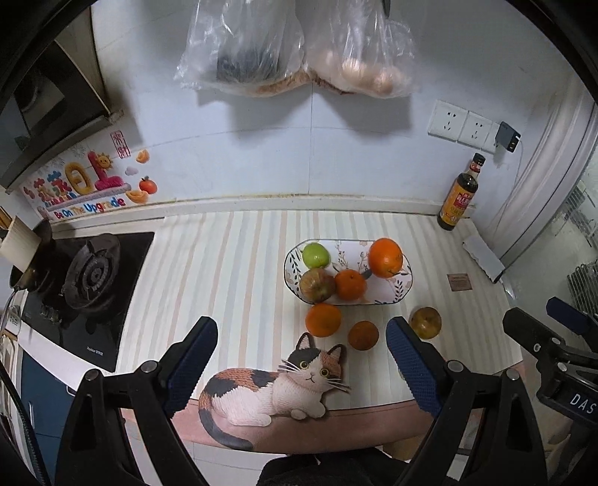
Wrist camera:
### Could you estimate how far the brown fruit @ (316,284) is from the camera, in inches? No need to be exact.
16 in.

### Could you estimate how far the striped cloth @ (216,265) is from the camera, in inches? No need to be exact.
20 in.

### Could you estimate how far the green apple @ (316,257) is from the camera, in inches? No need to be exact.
18 in.

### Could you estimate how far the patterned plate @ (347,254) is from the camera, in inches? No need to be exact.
20 in.

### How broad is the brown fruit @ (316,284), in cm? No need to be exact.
6 cm.

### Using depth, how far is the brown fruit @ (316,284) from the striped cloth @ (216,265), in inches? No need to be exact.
10 in.

